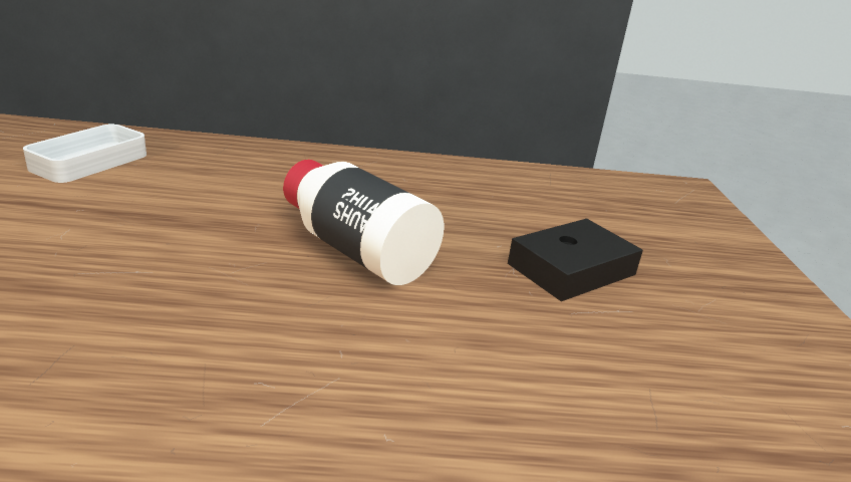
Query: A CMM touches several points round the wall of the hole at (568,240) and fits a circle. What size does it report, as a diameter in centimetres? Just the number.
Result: 1.1
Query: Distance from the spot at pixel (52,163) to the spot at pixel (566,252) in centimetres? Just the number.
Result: 32.1
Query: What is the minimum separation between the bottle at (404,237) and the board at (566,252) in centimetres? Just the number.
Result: 4.3
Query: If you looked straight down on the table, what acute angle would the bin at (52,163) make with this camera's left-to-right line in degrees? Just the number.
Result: 61
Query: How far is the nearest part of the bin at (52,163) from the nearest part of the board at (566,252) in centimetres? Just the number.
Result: 27.3
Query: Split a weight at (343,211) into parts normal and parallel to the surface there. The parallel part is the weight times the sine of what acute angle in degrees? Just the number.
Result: 60
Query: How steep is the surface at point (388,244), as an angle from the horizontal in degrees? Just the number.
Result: 89
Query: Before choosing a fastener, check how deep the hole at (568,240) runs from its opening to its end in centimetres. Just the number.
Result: 0.4
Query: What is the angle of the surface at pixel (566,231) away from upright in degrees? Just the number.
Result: 89
